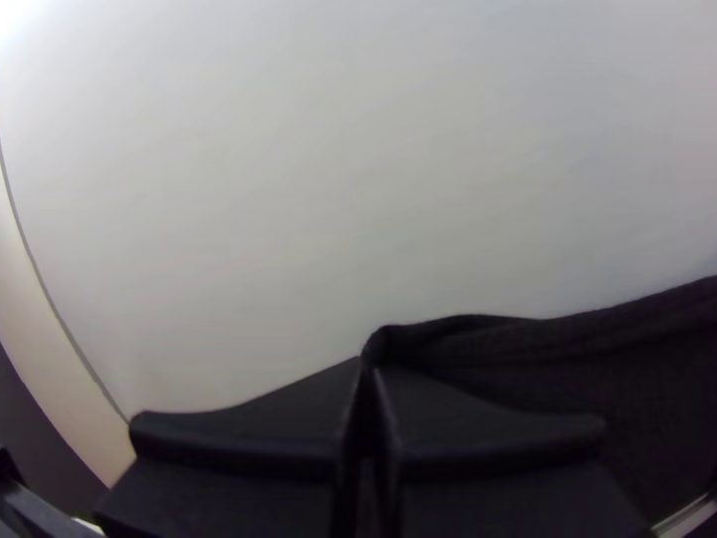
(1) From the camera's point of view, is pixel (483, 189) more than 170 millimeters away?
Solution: yes
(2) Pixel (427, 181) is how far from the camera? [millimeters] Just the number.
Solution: 336
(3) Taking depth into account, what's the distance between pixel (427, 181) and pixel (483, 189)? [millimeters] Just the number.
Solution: 59
